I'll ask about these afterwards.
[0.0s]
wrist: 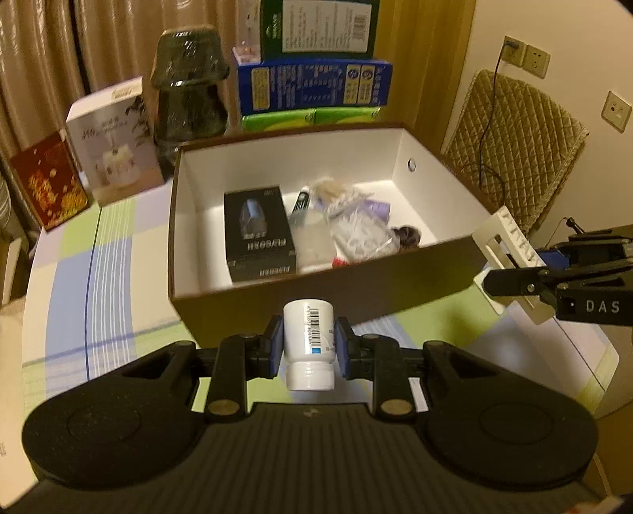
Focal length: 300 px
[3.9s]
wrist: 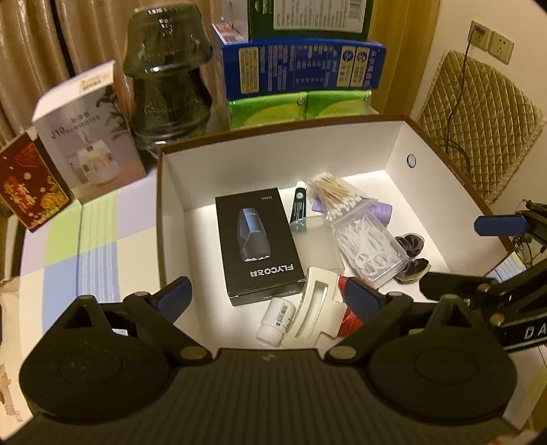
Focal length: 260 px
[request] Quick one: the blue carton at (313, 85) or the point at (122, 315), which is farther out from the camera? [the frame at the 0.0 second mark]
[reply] Probably the blue carton at (313, 85).
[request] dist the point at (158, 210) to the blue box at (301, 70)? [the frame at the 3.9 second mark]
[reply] It comes to 11.8 inches.
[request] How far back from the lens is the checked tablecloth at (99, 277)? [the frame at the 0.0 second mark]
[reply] The depth is 13.3 inches.
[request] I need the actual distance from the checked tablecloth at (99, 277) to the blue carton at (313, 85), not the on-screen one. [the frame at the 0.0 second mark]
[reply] Around 17.9 inches.
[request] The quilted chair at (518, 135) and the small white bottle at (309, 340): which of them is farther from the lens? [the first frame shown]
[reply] The quilted chair sits farther back.
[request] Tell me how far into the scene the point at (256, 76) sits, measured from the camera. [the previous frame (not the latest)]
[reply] It's about 16.1 inches away.
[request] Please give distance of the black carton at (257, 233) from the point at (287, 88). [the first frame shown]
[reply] Best guess: 10.8 inches.
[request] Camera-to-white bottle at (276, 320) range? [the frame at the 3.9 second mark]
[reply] 9.8 inches or so.
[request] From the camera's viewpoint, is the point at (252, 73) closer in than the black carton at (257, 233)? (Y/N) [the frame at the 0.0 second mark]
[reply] N.
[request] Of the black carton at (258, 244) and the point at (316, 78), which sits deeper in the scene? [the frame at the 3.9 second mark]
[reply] The point at (316, 78) sits farther back.
